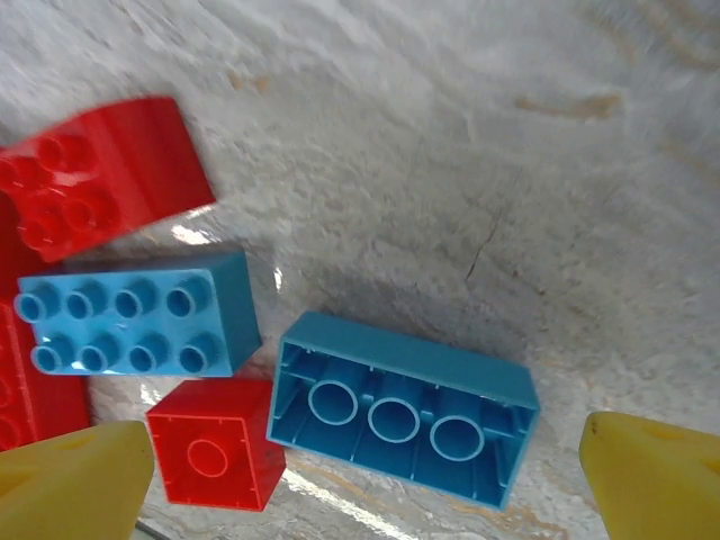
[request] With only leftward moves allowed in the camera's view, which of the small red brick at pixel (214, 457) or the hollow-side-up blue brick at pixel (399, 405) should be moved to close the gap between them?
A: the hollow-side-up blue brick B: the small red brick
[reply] A
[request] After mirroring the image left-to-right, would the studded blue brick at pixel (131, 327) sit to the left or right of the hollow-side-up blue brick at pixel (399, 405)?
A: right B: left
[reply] A
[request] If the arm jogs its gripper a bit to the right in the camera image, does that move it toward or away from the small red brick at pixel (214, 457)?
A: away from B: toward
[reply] A
